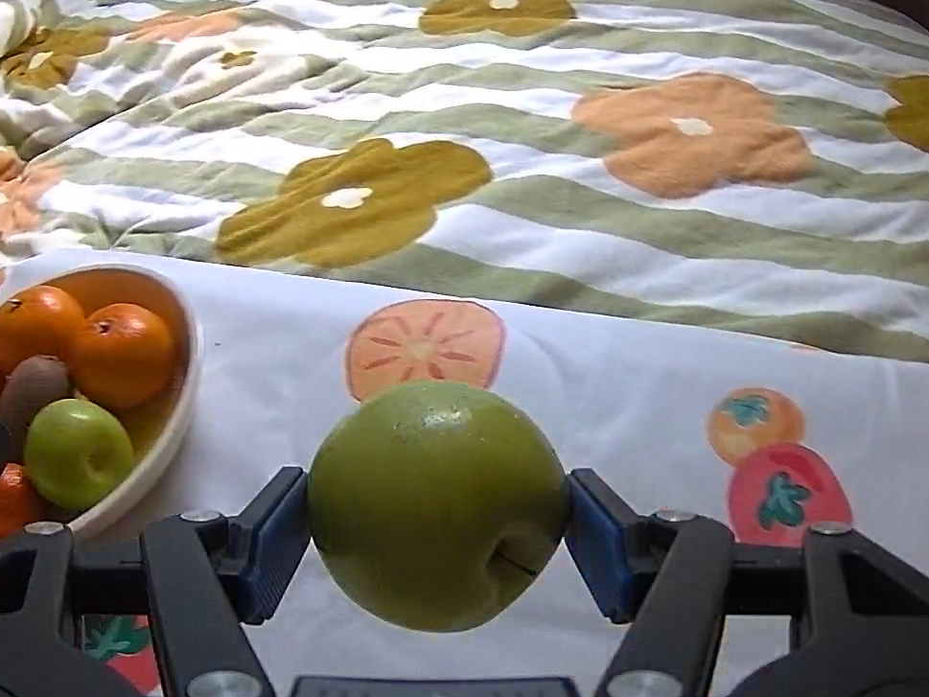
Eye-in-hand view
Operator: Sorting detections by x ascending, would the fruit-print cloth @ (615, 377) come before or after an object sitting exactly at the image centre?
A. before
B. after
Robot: B
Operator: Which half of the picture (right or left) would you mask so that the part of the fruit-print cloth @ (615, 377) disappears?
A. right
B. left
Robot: A
